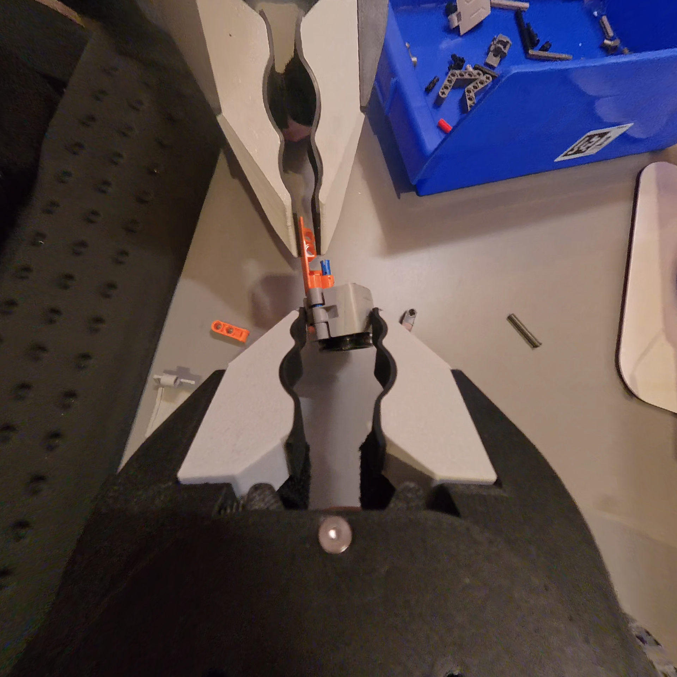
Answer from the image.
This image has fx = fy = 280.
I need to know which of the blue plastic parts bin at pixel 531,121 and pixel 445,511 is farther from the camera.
The blue plastic parts bin at pixel 531,121
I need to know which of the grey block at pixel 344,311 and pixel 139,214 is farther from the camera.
Pixel 139,214
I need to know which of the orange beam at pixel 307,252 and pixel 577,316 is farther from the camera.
Pixel 577,316
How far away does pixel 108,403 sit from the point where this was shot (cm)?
Approx. 16.2 centimeters
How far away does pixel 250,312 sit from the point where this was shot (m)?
Approx. 0.197 meters
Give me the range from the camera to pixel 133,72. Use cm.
Approx. 19.6 centimeters
